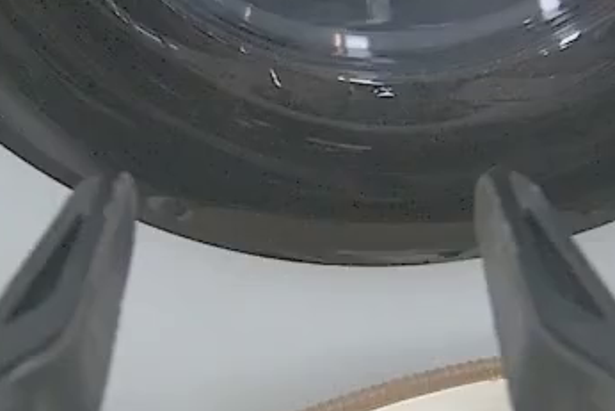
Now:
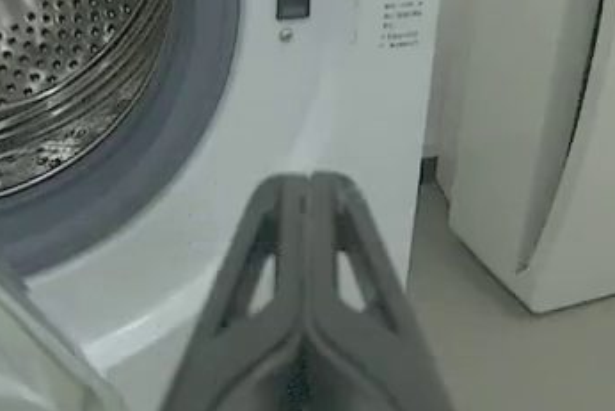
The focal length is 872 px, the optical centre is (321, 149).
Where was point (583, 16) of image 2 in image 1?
out of view
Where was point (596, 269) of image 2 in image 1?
out of view
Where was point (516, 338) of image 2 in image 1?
out of view
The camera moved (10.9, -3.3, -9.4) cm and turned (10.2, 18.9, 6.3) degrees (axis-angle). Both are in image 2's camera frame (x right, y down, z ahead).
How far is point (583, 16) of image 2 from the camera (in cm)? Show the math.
Same point in image 1: out of view, so can't triangulate
Depth by eye ≈ 90.3 cm
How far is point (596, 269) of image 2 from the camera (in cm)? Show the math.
Same point in image 1: out of view, so can't triangulate
Depth by eye ≈ 103.5 cm
